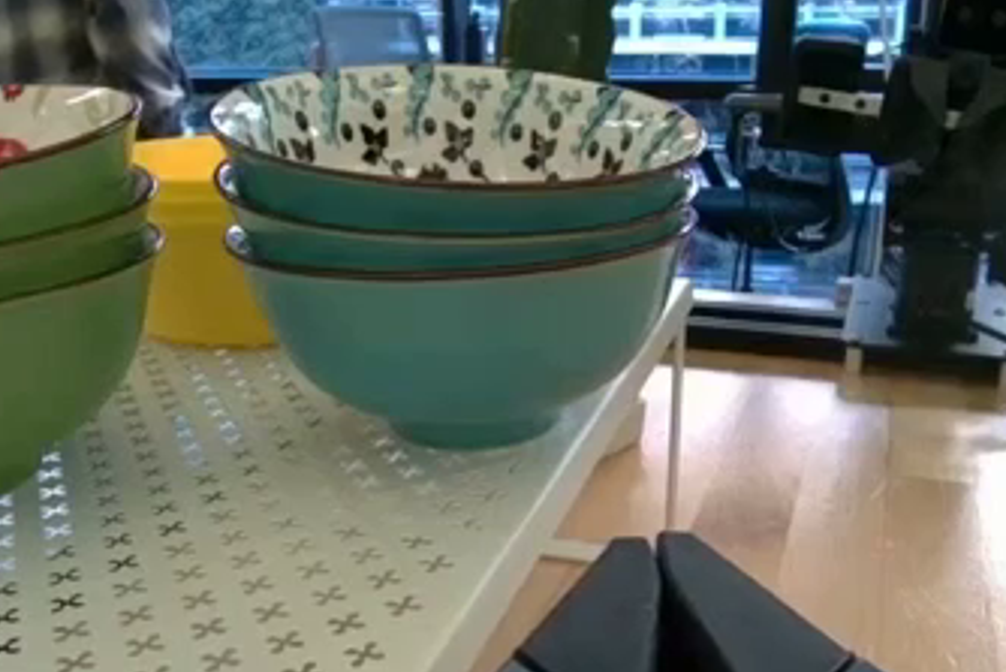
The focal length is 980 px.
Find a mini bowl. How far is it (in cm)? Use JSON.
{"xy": [459, 354], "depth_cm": 21.3}
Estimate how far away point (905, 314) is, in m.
0.728
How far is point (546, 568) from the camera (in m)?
0.466
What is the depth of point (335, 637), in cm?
17.7
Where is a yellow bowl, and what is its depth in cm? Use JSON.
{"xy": [206, 314], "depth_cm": 33.2}
